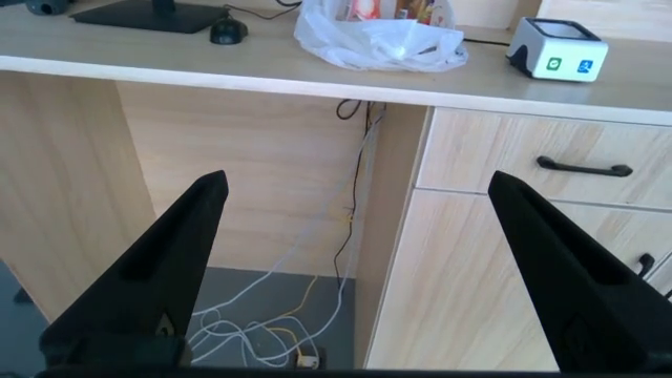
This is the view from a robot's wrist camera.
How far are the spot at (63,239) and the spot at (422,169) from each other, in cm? Just about 85.7 cm.
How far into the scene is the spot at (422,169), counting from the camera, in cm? Around 49.4 cm.
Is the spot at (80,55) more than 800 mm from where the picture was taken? no
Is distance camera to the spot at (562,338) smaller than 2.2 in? no
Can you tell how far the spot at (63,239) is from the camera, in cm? Maybe 81.8 cm.
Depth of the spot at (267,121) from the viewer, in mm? 949 mm or so.
